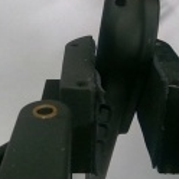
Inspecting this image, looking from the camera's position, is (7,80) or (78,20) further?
(78,20)

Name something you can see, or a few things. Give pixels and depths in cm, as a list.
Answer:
- case (126, 7): 8.9 cm

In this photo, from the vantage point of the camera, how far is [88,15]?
0.342m

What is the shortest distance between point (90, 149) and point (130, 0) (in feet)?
0.144

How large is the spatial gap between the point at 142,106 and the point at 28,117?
0.040m

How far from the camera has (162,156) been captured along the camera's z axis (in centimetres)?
8.6

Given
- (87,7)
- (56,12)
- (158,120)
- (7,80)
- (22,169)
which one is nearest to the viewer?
(22,169)

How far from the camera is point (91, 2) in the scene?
1.162 ft

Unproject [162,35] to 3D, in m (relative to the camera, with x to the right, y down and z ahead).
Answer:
(0.091, -0.068, 0.388)

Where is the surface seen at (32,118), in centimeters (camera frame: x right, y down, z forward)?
(-1.3, 0.7, 7.1)

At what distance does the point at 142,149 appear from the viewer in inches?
11.74

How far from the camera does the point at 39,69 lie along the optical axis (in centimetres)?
28.2

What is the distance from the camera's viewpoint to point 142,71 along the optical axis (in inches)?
3.62

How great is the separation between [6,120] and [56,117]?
185 millimetres

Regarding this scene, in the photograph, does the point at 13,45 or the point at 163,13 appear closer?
the point at 13,45

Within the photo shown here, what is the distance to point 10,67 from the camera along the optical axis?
0.882 feet

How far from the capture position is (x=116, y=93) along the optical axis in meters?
0.095

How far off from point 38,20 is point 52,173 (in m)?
0.267
